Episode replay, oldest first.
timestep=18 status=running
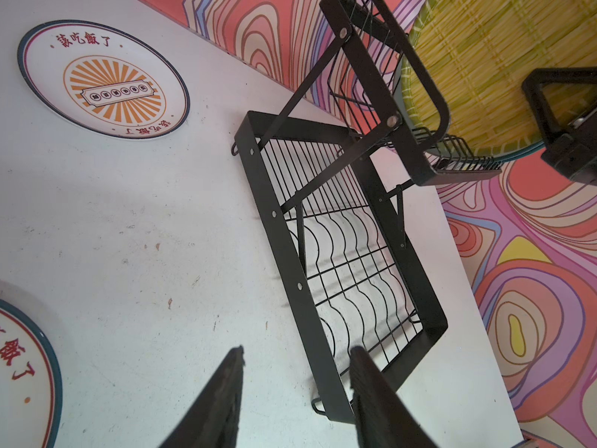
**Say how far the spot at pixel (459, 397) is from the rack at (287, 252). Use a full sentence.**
Measured point to point, the spot at pixel (459, 397) and the rack at (287, 252) are 473 millimeters apart.

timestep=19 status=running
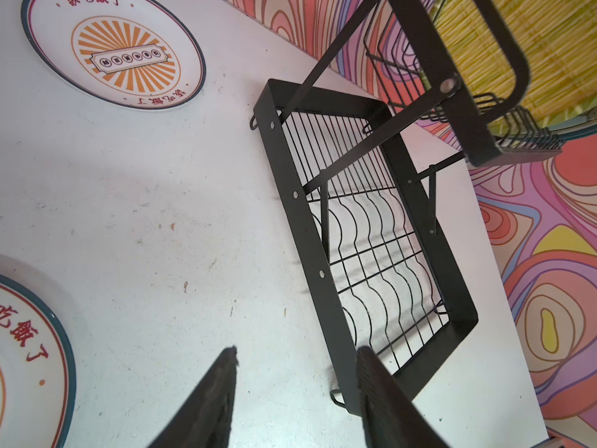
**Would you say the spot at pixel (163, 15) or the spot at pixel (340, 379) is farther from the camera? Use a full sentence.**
Of the spot at pixel (163, 15) and the spot at pixel (340, 379), the more distant from the viewpoint is the spot at pixel (163, 15).

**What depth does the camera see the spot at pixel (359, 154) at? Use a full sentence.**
The range from the camera to the spot at pixel (359, 154) is 233 millimeters.

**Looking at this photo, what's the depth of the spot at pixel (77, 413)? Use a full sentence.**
Looking through the camera, the spot at pixel (77, 413) is about 199 millimeters away.

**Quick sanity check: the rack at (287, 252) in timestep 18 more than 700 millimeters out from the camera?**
No

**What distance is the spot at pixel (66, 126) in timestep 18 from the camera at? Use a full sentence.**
The photo places the spot at pixel (66, 126) in timestep 18 at a depth of 288 millimeters.

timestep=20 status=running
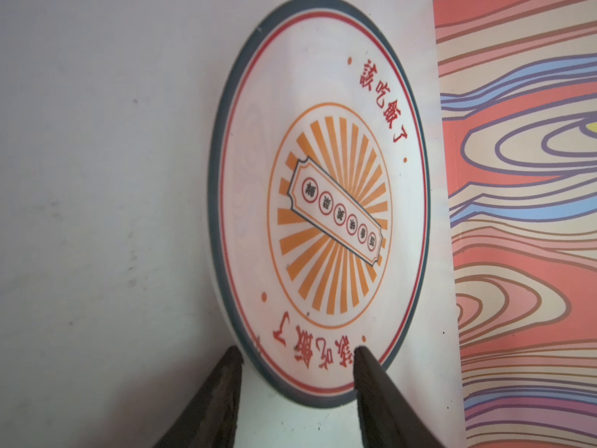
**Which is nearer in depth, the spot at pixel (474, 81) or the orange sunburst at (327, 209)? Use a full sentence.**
In the depth comparison of the spot at pixel (474, 81) and the orange sunburst at (327, 209), the closer one is the orange sunburst at (327, 209).

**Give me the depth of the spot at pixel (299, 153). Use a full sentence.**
Looking through the camera, the spot at pixel (299, 153) is about 115 millimeters away.

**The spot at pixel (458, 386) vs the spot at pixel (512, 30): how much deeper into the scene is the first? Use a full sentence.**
How much farther the spot at pixel (458, 386) is than the spot at pixel (512, 30) from the camera: 94 millimeters.

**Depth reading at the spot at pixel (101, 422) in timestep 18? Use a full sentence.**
Along the camera's viewing axis, the spot at pixel (101, 422) in timestep 18 is 217 millimeters out.

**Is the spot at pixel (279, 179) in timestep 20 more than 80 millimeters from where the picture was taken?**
Yes

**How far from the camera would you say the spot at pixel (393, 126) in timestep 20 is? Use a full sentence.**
The spot at pixel (393, 126) in timestep 20 has a depth from the camera of 172 millimeters.

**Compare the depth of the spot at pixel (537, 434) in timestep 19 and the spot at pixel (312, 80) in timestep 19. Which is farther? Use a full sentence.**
Ranking the spot at pixel (537, 434) in timestep 19 and the spot at pixel (312, 80) in timestep 19 by depth, the farther comes out as the spot at pixel (537, 434) in timestep 19.

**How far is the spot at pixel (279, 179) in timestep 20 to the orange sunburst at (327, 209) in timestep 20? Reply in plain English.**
Straight-line distance, the spot at pixel (279, 179) in timestep 20 to the orange sunburst at (327, 209) in timestep 20: 35 millimeters.

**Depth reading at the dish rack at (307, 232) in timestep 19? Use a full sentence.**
The range from the camera to the dish rack at (307, 232) in timestep 19 is 304 millimeters.

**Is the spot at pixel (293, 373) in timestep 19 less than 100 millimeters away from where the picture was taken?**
No

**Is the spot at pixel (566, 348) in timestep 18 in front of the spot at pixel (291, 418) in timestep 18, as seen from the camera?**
No

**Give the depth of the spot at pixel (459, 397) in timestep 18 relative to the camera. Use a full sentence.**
The estimated depth of the spot at pixel (459, 397) in timestep 18 from the camera is 503 millimeters.

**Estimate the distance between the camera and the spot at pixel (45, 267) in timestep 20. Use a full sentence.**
The range from the camera to the spot at pixel (45, 267) in timestep 20 is 61 millimeters.

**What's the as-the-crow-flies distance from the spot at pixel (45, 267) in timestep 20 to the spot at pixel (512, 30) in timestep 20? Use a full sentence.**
A string stretched from the spot at pixel (45, 267) in timestep 20 to the spot at pixel (512, 30) in timestep 20 would measure 383 millimeters.

